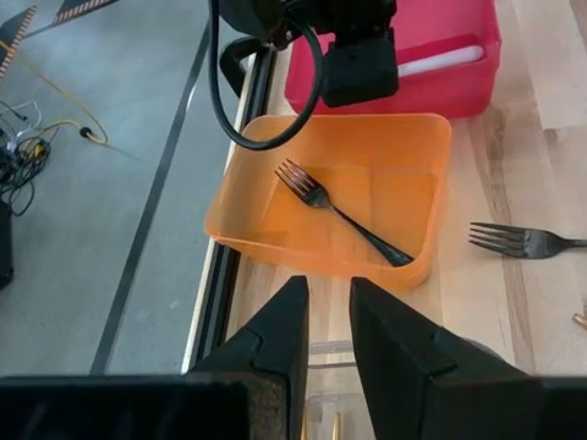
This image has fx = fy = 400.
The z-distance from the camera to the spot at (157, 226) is 1.690 m.
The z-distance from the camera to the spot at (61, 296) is 1.742 m.
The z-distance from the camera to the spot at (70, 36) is 3.086 m.
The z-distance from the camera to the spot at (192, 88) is 2.077 m.
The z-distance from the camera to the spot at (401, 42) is 0.422 m.
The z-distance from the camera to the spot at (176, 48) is 2.342 m.
